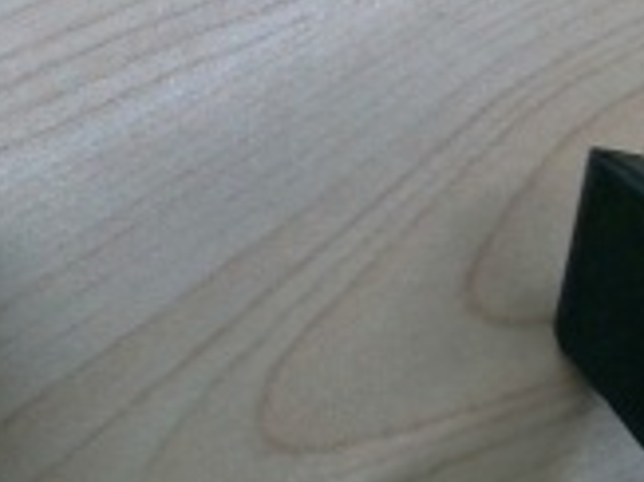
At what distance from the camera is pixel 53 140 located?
4.29 inches

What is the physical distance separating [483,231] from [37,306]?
0.189ft

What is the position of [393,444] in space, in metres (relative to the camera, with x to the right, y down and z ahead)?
(0.008, 0.025, 0.107)

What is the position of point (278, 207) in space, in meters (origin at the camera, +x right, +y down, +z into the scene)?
(-0.006, -0.004, 0.111)

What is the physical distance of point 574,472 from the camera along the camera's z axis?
0.110 m

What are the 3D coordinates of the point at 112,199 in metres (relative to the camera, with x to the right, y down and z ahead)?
(-0.027, -0.005, 0.108)

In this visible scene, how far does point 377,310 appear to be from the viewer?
0.362ft

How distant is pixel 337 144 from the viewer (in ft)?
0.377

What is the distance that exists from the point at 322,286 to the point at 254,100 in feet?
0.088

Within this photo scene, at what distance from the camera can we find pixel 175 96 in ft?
0.373

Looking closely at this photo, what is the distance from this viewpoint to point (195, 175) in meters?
0.111

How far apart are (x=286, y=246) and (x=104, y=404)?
30 mm

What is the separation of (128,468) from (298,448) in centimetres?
2.0

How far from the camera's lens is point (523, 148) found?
0.119 metres

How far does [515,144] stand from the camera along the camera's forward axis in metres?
0.119

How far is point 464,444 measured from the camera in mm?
108

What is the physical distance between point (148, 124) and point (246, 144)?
0.044 feet
